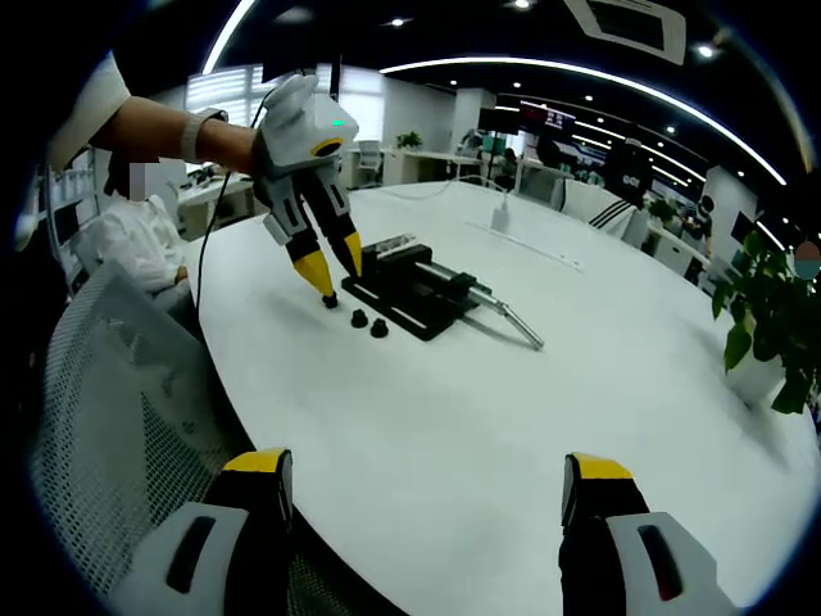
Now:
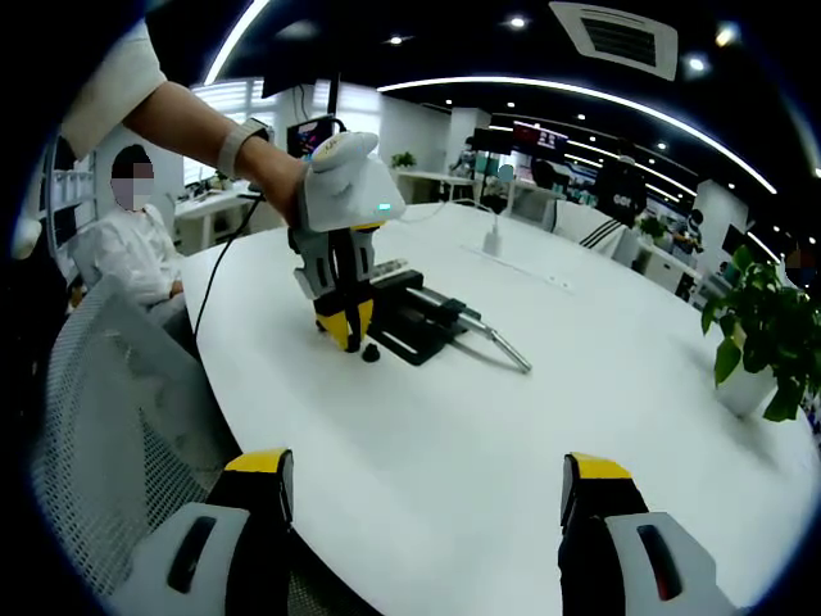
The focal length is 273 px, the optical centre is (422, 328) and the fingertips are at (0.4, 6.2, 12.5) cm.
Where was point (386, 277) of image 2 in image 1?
[394, 252]
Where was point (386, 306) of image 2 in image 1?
[395, 280]
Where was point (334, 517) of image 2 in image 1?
[340, 501]
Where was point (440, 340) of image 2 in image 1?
[450, 315]
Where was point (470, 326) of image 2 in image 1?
[481, 301]
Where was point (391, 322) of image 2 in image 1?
[400, 297]
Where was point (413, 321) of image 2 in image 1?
[422, 295]
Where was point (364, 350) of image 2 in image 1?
[372, 326]
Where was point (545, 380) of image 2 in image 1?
[556, 359]
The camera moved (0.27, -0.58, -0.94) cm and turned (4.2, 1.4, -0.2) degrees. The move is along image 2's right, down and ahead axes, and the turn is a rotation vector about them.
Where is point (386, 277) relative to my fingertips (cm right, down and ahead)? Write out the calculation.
In image 1: (394, 252)
Lens distortion: small
Without the rotation = (394, 252) rotated by (-4.2, -1.4, 0.2) degrees = (388, 273)
Disparity in y = 273 − 277 = -4 px, too small to triangulate
Depth by eye ≈ 33.6 cm
Right of the camera = (x − centre x) × depth / focal length = (386 − 422) × 33.6 / 273 = -4.4 cm
Down from the camera = (y − centre y) × depth / focal length = (277 − 328) × 33.6 / 273 = -6.3 cm
Offset = (right, down, depth) − fingertips = (-4.4, -6.3, 33.6) − (0.4, 6.2, 12.5) = (-4.8, -12.5, 21.1) cm
Is that point where the fingertips would close? no
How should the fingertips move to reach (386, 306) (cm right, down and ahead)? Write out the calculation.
In image 1: (395, 280)
Lens distortion: small
Without the rotation = (395, 280) rotated by (-4.2, -1.4, 0.2) degrees = (389, 300)
Disparity in y = 300 − 306 = -6 px, too small to triangulate
Depth by eye ≈ 31.7 cm
Right of the camera = (x − centre x) × depth / focal length = (386 − 422) × 31.7 / 273 = -4.2 cm
Down from the camera = (y − centre y) × depth / focal length = (306 − 328) × 31.7 / 273 = -2.6 cm
Offset = (right, down, depth) − fingertips = (-4.2, -2.6, 31.7) − (0.4, 6.2, 12.5) = (-4.6, -8.8, 19.2) cm
Is that point where the fingertips would close? no
